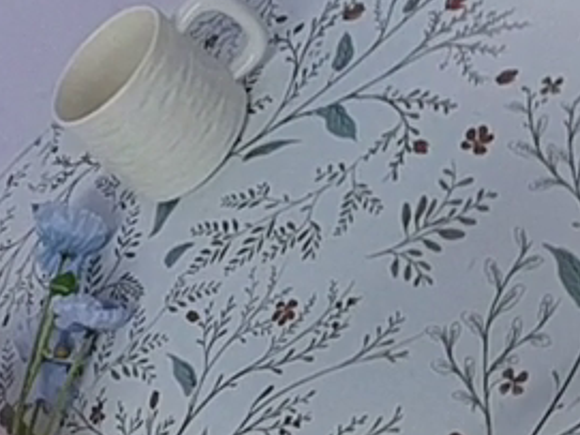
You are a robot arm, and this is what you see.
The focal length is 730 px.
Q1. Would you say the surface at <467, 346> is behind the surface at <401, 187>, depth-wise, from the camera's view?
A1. No.

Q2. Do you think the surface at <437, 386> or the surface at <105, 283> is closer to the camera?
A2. The surface at <437, 386>.

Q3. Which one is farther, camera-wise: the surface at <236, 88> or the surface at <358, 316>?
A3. The surface at <236, 88>.

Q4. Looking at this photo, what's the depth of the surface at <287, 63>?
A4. 46.3 cm.

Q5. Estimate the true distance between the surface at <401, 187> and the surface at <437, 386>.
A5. 10.7 cm.

